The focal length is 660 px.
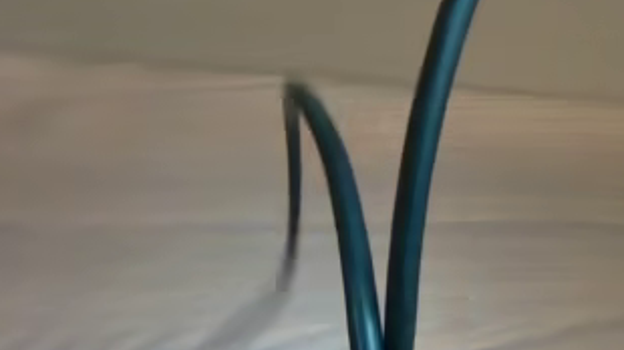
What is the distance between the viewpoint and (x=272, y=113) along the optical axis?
0.614m

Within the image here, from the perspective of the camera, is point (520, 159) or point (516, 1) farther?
point (520, 159)

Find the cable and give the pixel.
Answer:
[445,81]

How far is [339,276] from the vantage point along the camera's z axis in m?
0.534

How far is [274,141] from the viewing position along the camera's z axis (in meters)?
0.597

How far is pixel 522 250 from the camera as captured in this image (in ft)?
1.879

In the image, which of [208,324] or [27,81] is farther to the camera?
[27,81]

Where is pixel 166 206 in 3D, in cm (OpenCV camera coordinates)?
(-11.4, 2.6, 54.6)

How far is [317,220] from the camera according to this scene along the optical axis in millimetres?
560

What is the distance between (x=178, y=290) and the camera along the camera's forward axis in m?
0.509

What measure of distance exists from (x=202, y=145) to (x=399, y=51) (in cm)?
20.0

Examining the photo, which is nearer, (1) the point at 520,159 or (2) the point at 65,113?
(2) the point at 65,113

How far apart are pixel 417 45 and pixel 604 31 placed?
0.182 meters

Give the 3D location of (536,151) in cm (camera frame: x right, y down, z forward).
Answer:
(22.8, -2.4, 63.9)

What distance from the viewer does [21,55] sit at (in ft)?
1.978

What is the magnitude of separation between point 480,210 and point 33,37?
41.0cm

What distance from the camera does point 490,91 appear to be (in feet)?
2.183

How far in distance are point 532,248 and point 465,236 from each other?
65mm
